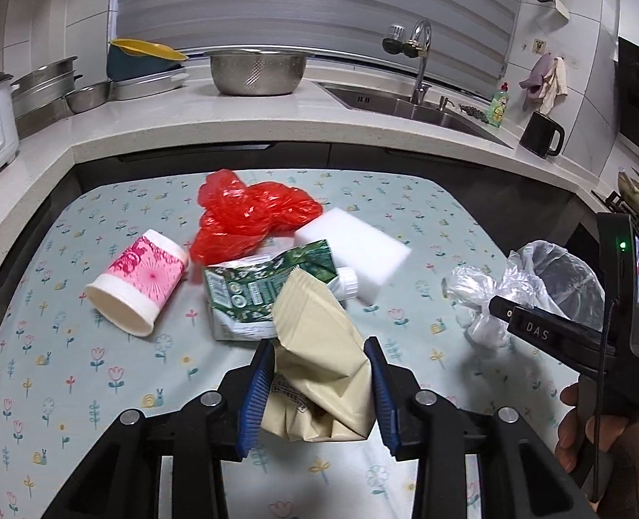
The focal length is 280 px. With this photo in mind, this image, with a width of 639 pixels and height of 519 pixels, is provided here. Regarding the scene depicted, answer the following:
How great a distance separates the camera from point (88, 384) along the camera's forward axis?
0.158 m

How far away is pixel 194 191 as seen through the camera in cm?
37.0

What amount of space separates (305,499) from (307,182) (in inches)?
15.42

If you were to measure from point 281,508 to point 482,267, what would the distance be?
34.2 cm

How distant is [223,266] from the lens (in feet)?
0.760

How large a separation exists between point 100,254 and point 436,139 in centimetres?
61.7

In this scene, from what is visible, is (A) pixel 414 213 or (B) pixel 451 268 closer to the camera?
(B) pixel 451 268

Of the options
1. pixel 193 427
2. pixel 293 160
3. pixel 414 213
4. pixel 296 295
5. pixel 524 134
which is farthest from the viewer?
pixel 524 134

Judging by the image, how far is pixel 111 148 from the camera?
373mm

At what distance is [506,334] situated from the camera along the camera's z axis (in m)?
0.225

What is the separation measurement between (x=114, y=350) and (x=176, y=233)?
0.521 feet

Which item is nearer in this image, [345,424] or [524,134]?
[345,424]

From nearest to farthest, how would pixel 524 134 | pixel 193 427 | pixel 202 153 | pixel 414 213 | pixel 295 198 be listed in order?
pixel 193 427 → pixel 295 198 → pixel 414 213 → pixel 202 153 → pixel 524 134

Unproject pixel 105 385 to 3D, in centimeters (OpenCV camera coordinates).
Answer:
(-17.3, 9.9, 16.3)

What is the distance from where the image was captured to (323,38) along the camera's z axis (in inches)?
31.78

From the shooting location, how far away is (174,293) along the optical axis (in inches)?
9.44

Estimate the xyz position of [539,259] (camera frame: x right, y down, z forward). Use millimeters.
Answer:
(412, -5, 414)

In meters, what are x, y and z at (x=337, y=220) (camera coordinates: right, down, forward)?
(0.019, -0.041, 0.297)

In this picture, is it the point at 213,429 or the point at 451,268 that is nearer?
the point at 213,429

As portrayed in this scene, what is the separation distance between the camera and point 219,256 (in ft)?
0.763

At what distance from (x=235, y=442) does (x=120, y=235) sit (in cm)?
33.6

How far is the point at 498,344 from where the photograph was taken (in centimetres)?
22.6

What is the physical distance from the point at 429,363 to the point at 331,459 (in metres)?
0.116
